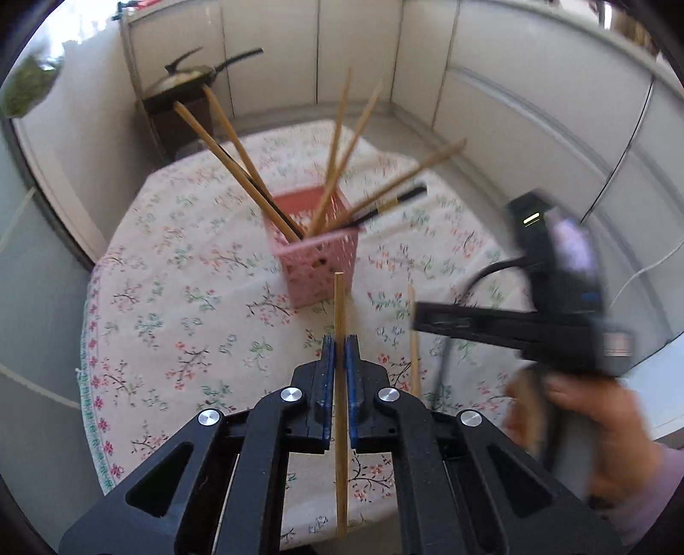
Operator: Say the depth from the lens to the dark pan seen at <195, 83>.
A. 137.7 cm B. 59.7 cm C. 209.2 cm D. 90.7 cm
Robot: B. 59.7 cm
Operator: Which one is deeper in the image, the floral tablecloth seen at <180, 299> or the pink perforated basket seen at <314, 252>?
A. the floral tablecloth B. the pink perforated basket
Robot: A. the floral tablecloth
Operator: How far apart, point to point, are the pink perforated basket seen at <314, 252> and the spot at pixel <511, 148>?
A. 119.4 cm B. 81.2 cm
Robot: B. 81.2 cm
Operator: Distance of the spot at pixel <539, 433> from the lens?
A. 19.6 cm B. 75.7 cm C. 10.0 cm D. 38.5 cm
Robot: C. 10.0 cm
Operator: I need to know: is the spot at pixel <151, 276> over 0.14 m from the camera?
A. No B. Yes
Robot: B. Yes
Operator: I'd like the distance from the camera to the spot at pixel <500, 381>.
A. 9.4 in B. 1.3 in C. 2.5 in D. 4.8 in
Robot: A. 9.4 in
